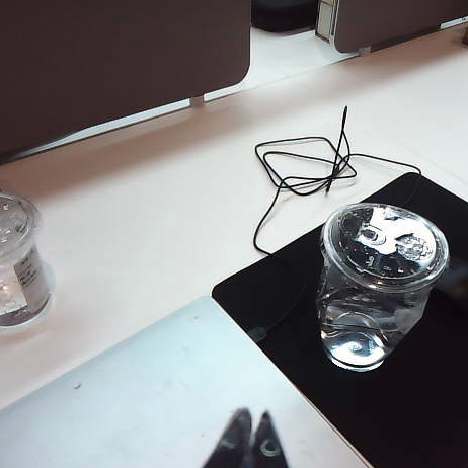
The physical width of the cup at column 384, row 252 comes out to 8.7 cm.
